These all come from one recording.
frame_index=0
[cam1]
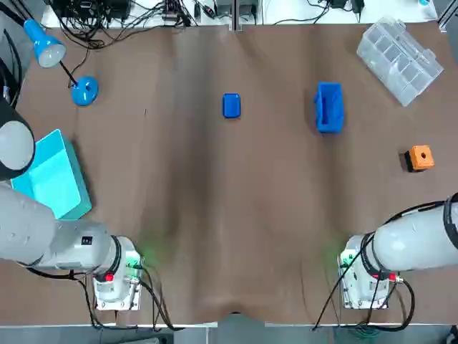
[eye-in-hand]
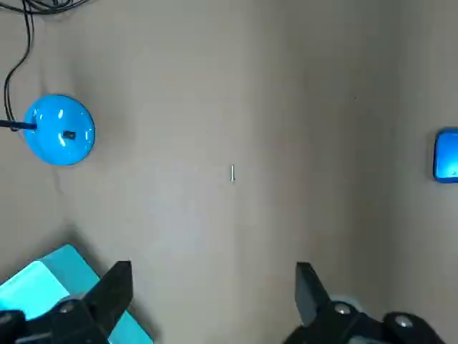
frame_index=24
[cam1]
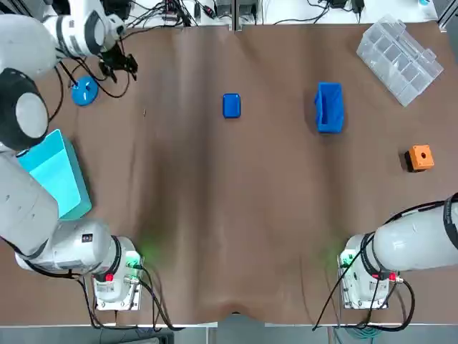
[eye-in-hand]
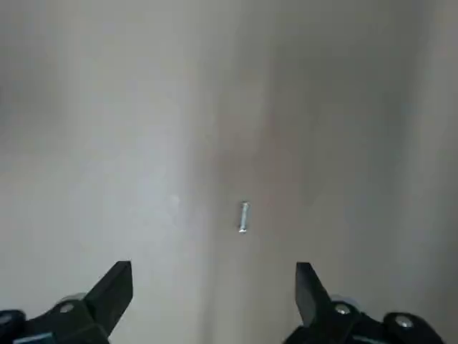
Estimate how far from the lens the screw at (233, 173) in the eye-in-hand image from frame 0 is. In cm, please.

About 57.6 cm from the camera.

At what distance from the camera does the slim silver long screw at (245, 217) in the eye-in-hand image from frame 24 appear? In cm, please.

Around 31.3 cm.

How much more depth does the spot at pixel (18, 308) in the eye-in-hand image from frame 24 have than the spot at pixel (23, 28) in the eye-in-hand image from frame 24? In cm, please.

5.6 cm, approximately.

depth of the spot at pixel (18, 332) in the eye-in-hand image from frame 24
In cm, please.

Looks like 9.1 cm.

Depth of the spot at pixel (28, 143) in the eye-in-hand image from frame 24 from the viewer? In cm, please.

Roughly 29.5 cm.

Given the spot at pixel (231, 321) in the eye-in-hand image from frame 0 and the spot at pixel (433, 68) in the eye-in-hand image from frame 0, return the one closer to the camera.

the spot at pixel (433, 68) in the eye-in-hand image from frame 0

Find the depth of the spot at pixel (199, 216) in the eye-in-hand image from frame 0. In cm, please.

Depth: 59.1 cm.

